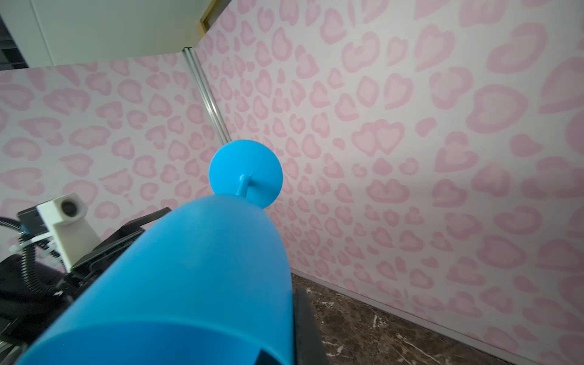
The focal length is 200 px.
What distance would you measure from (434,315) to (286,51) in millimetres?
777

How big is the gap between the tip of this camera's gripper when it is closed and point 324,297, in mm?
749

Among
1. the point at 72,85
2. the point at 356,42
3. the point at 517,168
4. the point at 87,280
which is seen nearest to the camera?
the point at 87,280

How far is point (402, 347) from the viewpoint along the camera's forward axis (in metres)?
0.531

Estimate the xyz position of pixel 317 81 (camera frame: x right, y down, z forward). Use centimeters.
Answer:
(6.8, -24.1, 51.4)

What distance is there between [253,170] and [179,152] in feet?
2.241

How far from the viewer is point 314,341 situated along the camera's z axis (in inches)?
2.61

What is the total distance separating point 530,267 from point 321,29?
0.606 metres

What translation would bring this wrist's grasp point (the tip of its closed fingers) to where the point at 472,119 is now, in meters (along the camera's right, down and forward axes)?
(0.317, -0.154, 0.258)

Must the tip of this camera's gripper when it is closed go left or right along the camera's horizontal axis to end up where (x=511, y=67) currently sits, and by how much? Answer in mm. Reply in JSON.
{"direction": "right", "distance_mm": 328}

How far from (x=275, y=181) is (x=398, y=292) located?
0.617 meters

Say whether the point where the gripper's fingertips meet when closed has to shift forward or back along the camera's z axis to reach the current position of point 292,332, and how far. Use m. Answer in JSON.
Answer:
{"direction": "back", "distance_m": 0.025}

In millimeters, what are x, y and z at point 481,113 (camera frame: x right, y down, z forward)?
(321, -110, 342)

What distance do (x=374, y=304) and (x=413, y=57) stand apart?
0.653m

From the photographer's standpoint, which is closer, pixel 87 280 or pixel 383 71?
pixel 87 280

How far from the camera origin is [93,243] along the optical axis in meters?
0.268

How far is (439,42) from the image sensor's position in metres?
0.342

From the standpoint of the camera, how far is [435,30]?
339 mm

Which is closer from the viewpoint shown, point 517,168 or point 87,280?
point 87,280

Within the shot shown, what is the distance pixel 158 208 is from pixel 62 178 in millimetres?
245

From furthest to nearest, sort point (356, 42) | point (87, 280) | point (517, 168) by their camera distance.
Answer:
point (356, 42), point (517, 168), point (87, 280)

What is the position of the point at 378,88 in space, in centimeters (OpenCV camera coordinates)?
(18.7, -18.8, 43.0)

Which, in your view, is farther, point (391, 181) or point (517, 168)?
point (391, 181)

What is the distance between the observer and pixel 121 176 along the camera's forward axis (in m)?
0.644

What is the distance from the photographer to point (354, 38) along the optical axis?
1.389 ft

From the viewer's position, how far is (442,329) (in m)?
0.539

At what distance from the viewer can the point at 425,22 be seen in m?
0.343
